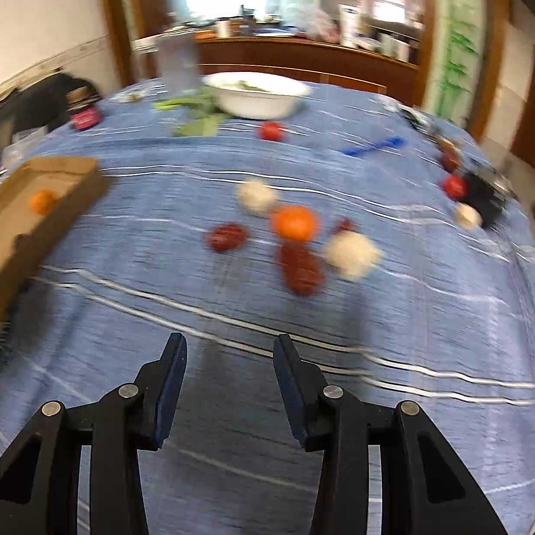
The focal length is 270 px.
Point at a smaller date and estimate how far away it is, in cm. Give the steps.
Position in the image: (228, 236)
Endpoints: (207, 243), (247, 231)
Apparent size = √((247 − 207)² + (243 − 231)²) = 42 px
True size ≈ 3.1 cm
Depth = focal length × true size / apparent size = 270 × 3.1 / 42 = 19.9 cm
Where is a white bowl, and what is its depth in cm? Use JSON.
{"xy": [276, 98], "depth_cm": 29.2}
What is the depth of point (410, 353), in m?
0.14
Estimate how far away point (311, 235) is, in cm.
18.3
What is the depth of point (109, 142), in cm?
30.5
